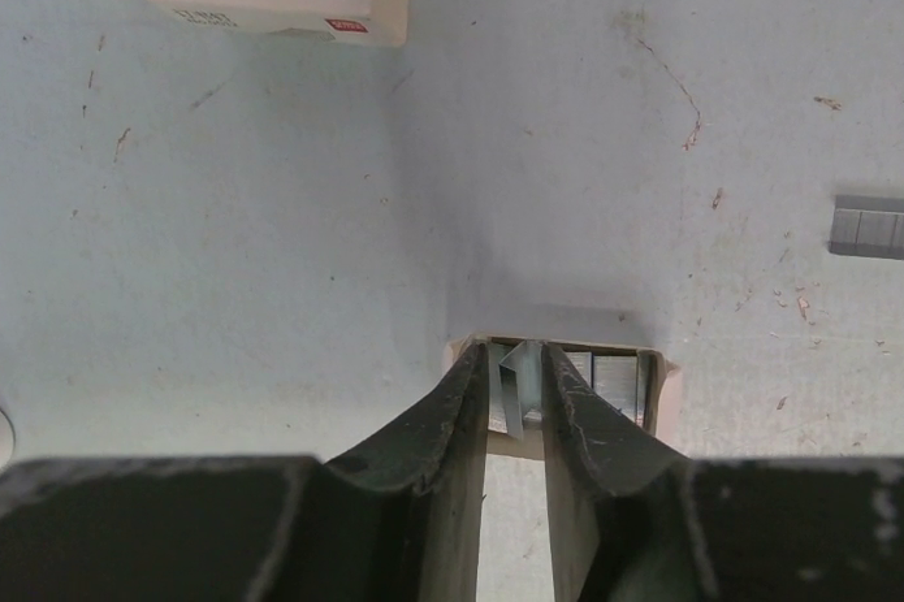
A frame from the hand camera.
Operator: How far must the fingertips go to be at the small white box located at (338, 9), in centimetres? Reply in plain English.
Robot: Something like 9.4 centimeters.
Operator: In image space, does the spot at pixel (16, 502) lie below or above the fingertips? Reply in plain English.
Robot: The spot at pixel (16, 502) appears below the fingertips in the image.
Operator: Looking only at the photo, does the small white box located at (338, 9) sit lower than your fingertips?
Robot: No.
